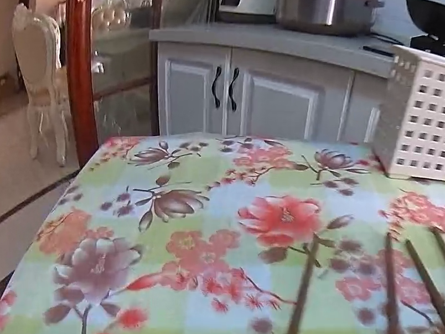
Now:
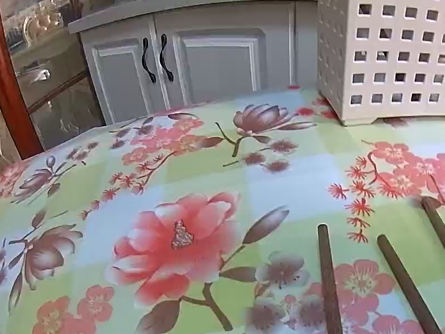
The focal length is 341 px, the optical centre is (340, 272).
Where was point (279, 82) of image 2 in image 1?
[329, 134]
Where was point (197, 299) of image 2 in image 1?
[299, 249]
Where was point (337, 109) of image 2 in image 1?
[386, 165]
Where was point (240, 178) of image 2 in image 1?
[322, 193]
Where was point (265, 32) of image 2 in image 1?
[326, 91]
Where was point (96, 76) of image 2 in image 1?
[163, 86]
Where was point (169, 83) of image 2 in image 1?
[231, 112]
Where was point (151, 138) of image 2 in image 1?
[253, 152]
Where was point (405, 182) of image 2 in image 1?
[424, 217]
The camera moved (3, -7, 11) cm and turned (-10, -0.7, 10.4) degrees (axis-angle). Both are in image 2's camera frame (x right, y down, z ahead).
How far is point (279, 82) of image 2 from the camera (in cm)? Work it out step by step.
Same point in image 1: (329, 134)
Lens distortion: too large to triangulate
Depth by eye ~ 59.7 cm
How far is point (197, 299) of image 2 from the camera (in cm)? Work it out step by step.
Same point in image 1: (299, 249)
Lens distortion: too large to triangulate
Depth by eye ~ 14.8 cm
